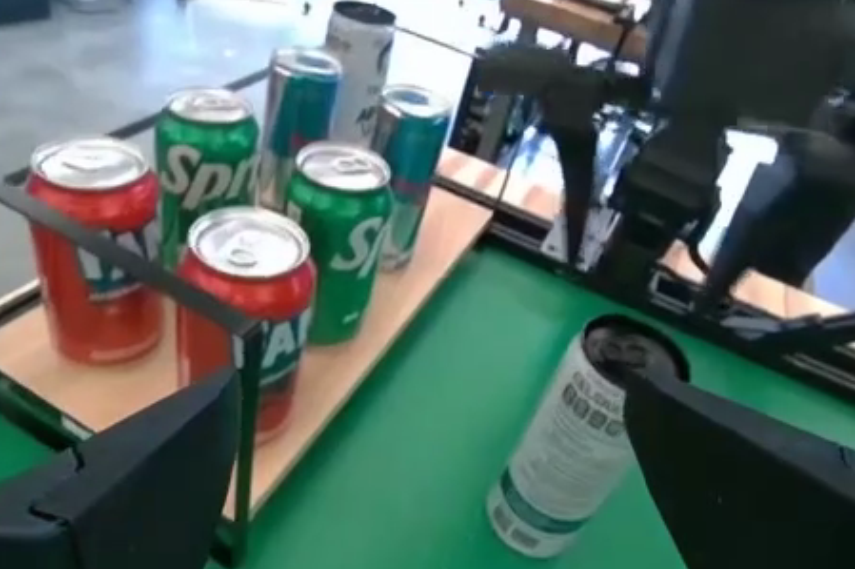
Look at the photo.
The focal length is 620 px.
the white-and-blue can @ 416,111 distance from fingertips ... 0.347 m.
